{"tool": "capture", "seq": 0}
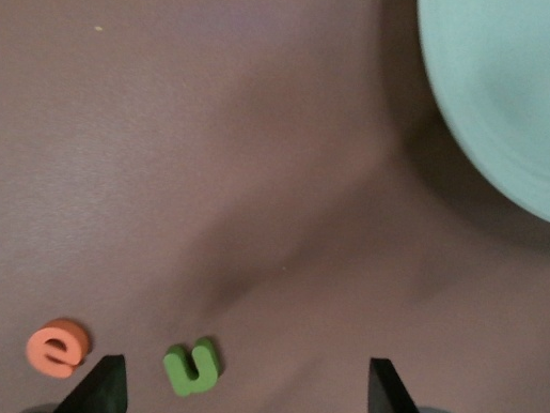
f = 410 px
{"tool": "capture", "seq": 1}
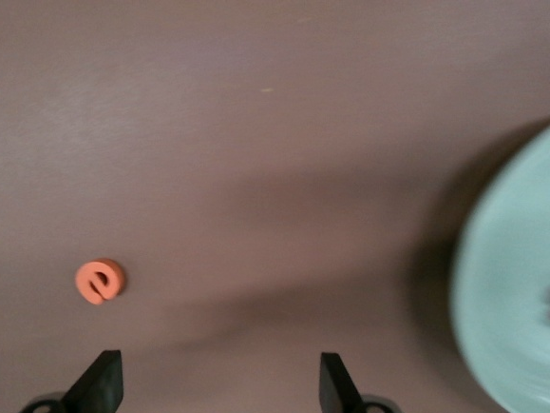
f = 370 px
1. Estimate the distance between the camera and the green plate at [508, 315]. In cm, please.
21.6 centimetres
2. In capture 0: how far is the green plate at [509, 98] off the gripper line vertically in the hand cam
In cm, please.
up: 10.9 centimetres
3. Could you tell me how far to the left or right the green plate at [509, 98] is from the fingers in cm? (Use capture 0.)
right: 11.1 centimetres
